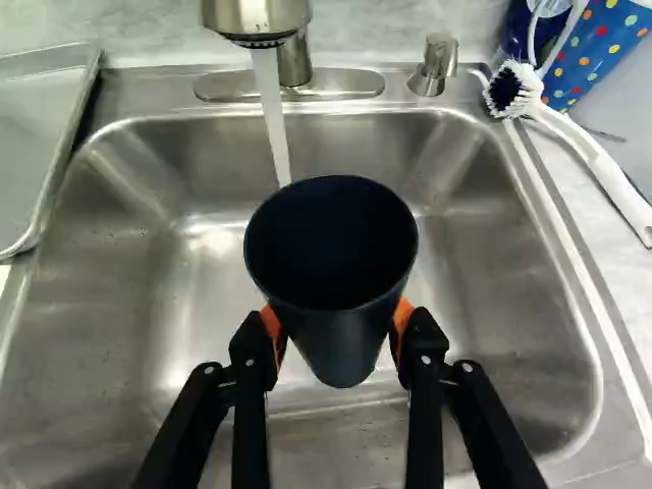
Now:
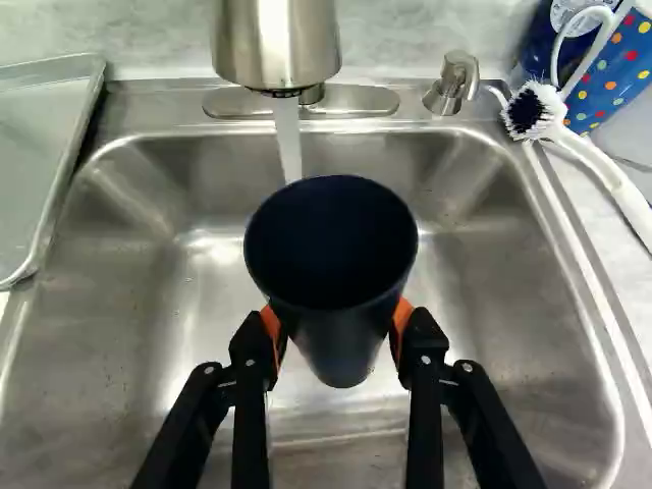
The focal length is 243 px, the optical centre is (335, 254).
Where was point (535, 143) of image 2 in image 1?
[515, 120]
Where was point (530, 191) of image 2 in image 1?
[512, 167]
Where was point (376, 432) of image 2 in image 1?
[369, 403]
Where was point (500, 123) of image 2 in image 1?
[482, 103]
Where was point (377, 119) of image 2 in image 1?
[364, 100]
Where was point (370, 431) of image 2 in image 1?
[363, 402]
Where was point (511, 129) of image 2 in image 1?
[492, 108]
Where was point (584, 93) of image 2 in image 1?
[560, 70]
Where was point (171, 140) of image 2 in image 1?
[165, 123]
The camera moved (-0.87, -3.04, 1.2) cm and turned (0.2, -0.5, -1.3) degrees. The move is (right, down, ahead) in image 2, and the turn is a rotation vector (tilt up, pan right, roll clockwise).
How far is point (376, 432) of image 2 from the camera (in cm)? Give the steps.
Match in image 1: (369, 403)
Lens distortion: small
Without the rotation = (369, 403) rotated by (-0.2, 0.5, 1.3) degrees = (368, 405)
Disparity in y = 405 - 432 = -27 px
Pixels from centre = 405 - 254 = 151 px
Depth = (focal length * move down - pixels from centre * move ahead) / disparity = (243 * (-3.04) - 151 * 1.2) / (-27) = (-738.72 - 181.2) / (-27) = -919.92 / (-27) = 34.1 cm
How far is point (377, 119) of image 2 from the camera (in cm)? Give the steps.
Match in image 1: (364, 100)
Lens distortion: small
Without the rotation = (364, 100) rotated by (-0.2, 0.5, 1.3) degrees = (370, 102)
Disparity in y = 102 - 119 = -17 px
Pixels from centre = 102 - 254 = -152 px
Depth = (focal length * move down - pixels from centre * move ahead) / disparity = (243 * (-3.04) - (-152) * 1.2) / (-17) = (-738.72 - (-182.4)) / (-17) = -556.32 / (-17) = 32.7 cm
